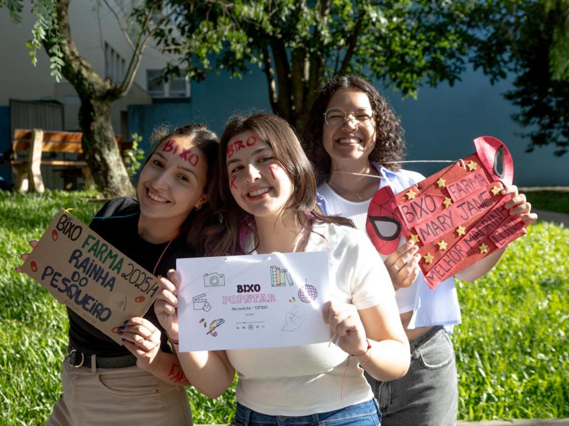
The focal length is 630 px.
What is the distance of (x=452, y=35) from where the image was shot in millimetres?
9762

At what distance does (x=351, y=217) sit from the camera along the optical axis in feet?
7.53

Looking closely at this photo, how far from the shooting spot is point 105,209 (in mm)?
2310

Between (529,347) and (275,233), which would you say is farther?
(529,347)

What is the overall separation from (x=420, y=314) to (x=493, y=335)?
227 cm

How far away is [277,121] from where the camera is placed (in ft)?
6.58

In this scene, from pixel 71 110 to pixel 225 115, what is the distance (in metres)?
4.08

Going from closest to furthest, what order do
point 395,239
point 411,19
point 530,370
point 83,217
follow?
point 395,239 < point 530,370 < point 83,217 < point 411,19

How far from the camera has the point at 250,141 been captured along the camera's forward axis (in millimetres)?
1941

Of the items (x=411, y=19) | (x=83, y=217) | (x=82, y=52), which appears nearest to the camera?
(x=83, y=217)

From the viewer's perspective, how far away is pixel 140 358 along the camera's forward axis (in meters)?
1.90

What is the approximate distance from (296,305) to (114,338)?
0.57 metres

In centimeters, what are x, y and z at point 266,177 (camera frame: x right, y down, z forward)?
(-5, -11, 189)

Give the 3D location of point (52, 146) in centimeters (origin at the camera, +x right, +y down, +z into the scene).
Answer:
(-355, -102, 966)

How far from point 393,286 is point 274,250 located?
1.51ft

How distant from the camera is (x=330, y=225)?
6.36 ft

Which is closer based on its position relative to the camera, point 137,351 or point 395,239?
point 137,351

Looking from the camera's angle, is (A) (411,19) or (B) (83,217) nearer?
(B) (83,217)

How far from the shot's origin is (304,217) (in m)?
1.94

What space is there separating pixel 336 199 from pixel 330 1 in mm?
6815

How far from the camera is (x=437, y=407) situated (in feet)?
7.16

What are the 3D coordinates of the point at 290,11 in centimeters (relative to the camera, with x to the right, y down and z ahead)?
(7, -245, 768)

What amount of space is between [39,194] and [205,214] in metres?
7.15
